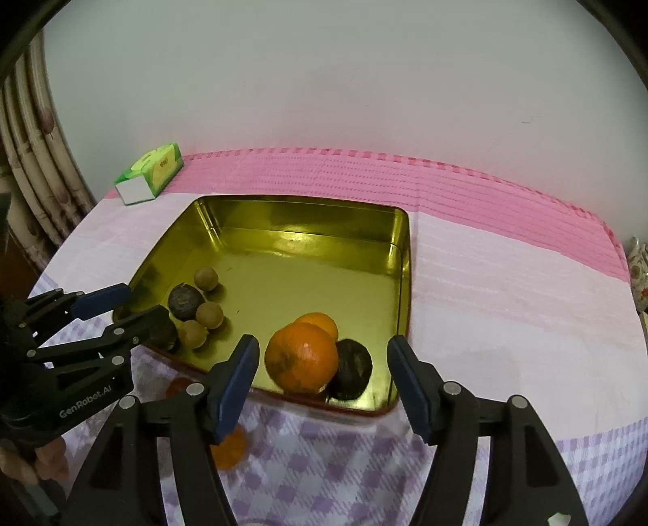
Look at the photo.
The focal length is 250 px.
Input: If the dark wrinkled fruit seen at (x=349, y=382) rolls and bumps the tangerine seen at (x=228, y=453), does the tangerine seen at (x=228, y=453) get pushed right or left as the camera sees it? Format: JSON
Output: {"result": "left"}
Input: Would a block dropped immediately to the image-right of the tangerine seen at (x=228, y=453) crowd the space between the tangerine seen at (x=228, y=453) and the dark wrinkled fruit seen at (x=349, y=382)? Format: JSON
Output: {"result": "yes"}
Input: If a loop walks image rows from top to bottom, which of the tangerine seen at (x=228, y=453) or the orange seen at (x=300, y=358) does it hit first? Format: JSON
Output: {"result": "the orange"}
